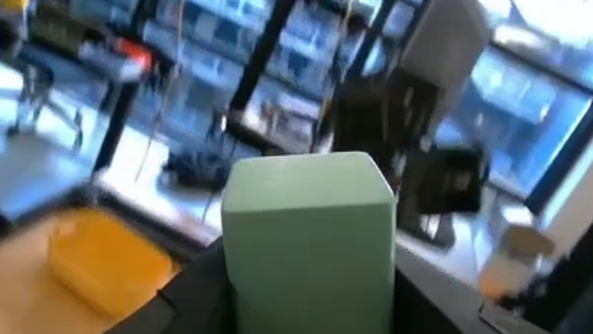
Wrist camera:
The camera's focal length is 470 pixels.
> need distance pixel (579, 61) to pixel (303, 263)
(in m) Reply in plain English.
Estimated: 3.76 m.
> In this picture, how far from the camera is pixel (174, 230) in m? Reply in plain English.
Roughly 0.80 m from the viewpoint.
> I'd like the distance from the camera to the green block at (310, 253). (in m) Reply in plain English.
Depth: 0.08 m.
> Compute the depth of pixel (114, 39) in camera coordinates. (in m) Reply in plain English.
The depth is 2.03 m.
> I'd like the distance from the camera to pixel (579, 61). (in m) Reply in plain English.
Maybe 3.25 m.
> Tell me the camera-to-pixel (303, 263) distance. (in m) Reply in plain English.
The depth is 0.08 m.
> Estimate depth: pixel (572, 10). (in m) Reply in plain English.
3.19 m from the camera.
